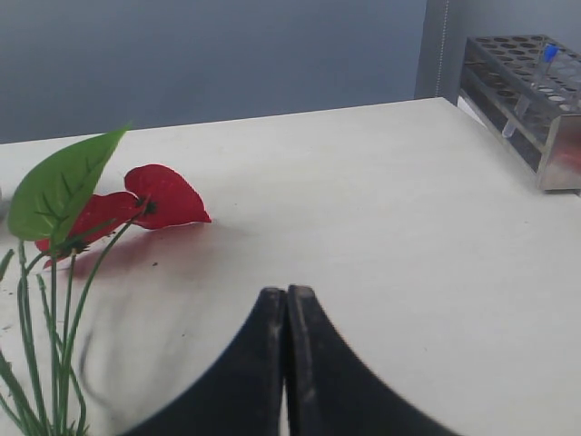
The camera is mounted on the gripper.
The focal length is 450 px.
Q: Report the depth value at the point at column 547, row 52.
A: 51.8 cm.
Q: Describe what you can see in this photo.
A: A pale tabletop fills most of the view, with a dark gripper pointing in from the bottom edge. On the left are green stems with a large green leaf and red, leaf-like pieces, and on the right is part of a grey rack with something blue in it. Behind the table is a plain blue-grey surface.
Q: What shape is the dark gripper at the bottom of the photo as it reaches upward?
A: Tapered, narrowing toward the top
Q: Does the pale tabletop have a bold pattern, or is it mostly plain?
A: Mostly plain
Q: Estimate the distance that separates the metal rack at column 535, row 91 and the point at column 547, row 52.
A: 6.3 cm.
